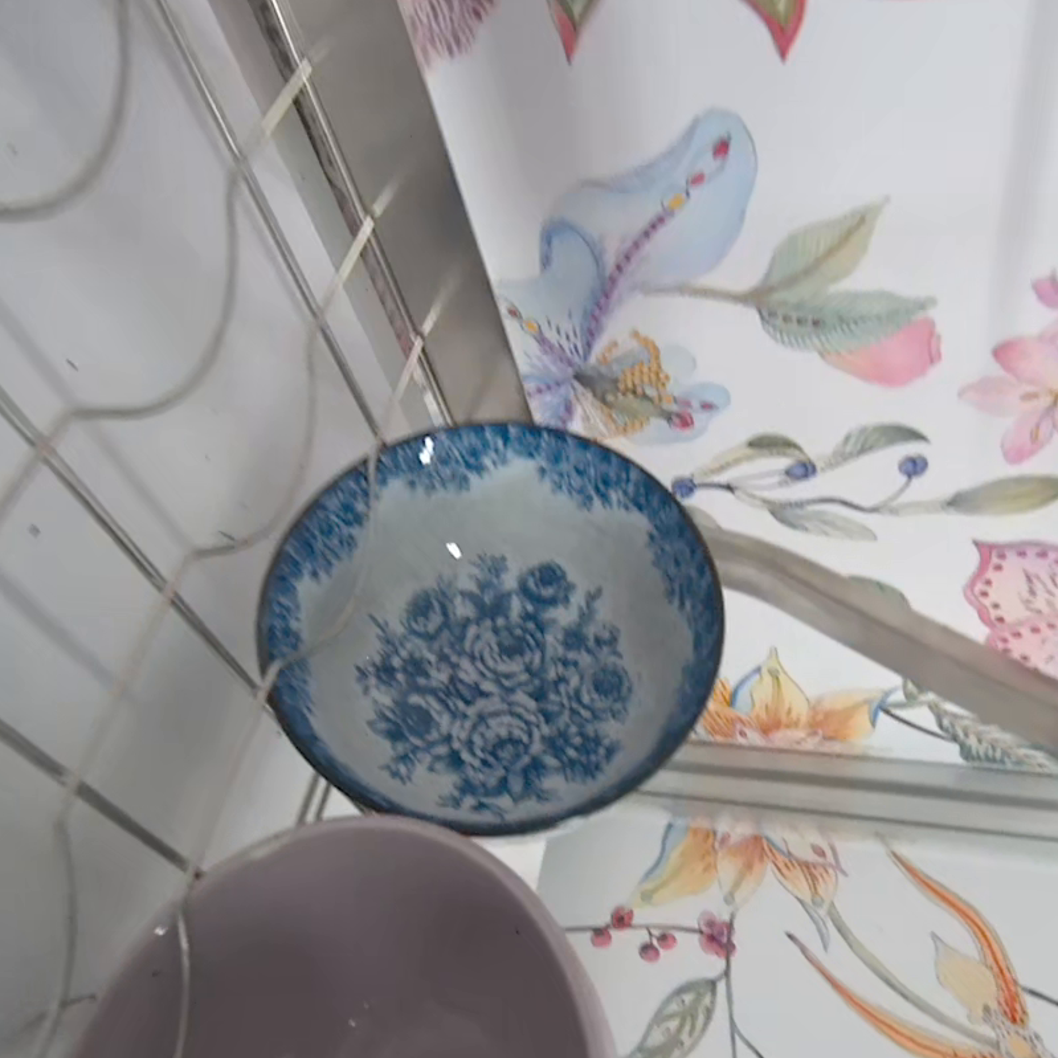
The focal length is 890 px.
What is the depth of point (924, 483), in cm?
39.7
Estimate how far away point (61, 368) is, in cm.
15.7
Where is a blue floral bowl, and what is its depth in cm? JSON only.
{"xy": [490, 640], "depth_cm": 27.2}
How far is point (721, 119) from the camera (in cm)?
29.8
